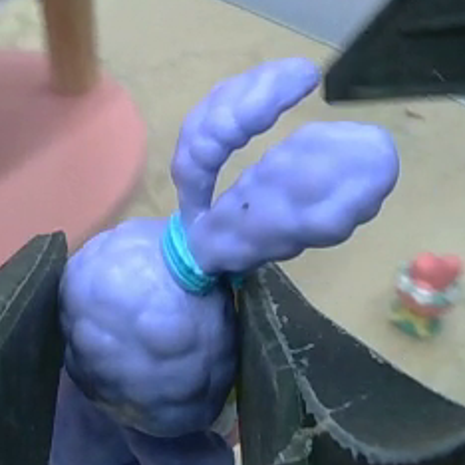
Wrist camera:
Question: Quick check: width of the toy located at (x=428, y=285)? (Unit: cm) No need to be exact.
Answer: About 4 centimetres across.

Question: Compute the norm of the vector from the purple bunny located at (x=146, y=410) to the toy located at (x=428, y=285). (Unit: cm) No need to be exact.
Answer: roughly 45 centimetres

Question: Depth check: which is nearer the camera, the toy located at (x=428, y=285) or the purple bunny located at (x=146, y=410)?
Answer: The purple bunny sits closer.

